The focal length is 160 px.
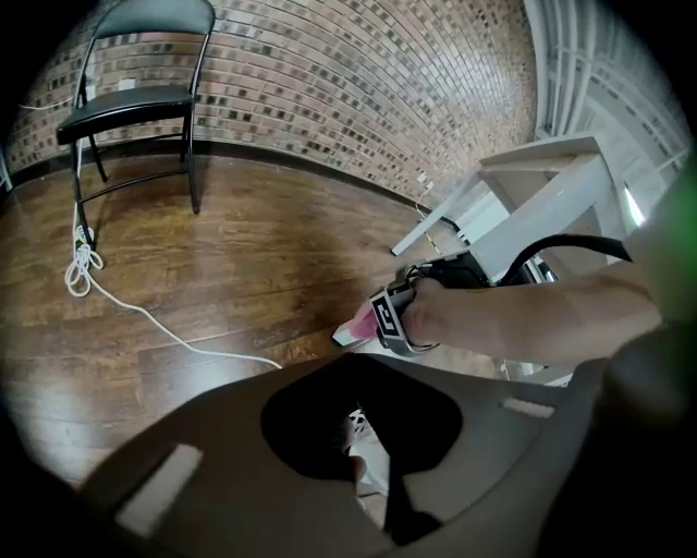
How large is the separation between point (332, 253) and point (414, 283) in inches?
23.04

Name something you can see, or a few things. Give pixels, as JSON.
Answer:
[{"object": "brick wall", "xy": [328, 77]}, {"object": "black chair", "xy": [132, 99]}]

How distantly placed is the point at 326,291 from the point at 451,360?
872 mm

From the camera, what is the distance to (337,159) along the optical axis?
1066 millimetres

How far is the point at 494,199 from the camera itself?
7.818ft

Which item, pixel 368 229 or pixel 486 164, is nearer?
pixel 486 164

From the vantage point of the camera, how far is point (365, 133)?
948 millimetres

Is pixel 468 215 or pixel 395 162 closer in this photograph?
pixel 395 162

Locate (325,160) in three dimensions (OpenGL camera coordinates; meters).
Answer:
(-0.184, 0.818, -1.039)

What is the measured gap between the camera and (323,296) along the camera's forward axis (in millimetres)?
611

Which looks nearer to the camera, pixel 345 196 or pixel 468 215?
pixel 345 196

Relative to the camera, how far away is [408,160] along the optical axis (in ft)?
4.319

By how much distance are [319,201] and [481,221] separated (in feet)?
10.827

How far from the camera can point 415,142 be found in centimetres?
113.9

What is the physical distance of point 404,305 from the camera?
179 mm

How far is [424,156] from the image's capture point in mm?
1317

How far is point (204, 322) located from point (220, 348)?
8.5 cm

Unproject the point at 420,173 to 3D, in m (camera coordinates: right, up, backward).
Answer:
(0.751, 1.080, -1.528)
